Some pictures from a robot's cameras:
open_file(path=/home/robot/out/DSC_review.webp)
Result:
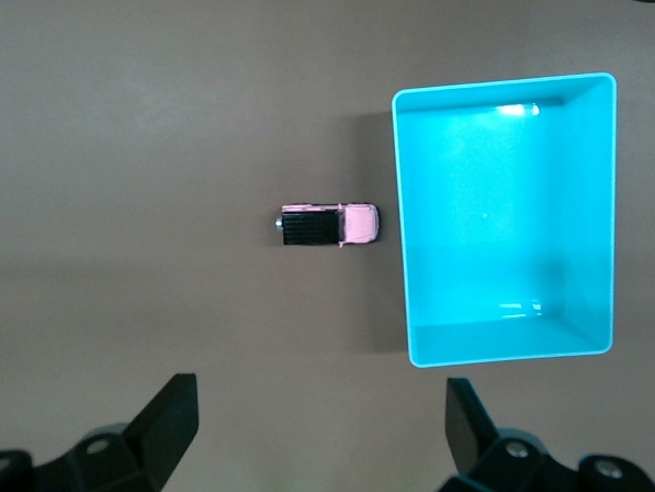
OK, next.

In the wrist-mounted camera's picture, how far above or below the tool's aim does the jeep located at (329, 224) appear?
About 23mm up.
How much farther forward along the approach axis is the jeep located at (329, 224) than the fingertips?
Estimated 383mm.
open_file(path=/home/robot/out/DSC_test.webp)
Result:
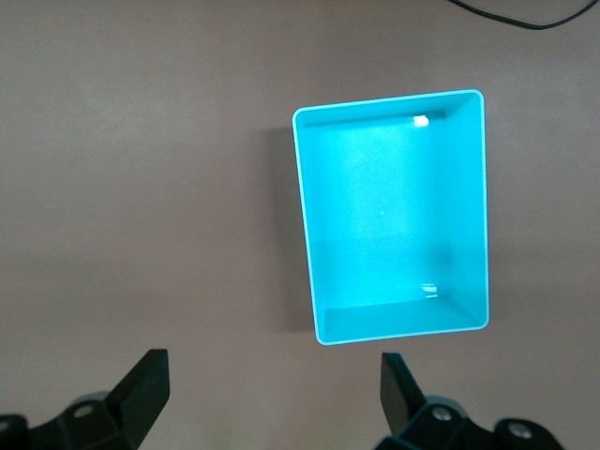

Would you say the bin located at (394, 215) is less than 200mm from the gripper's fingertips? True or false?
false
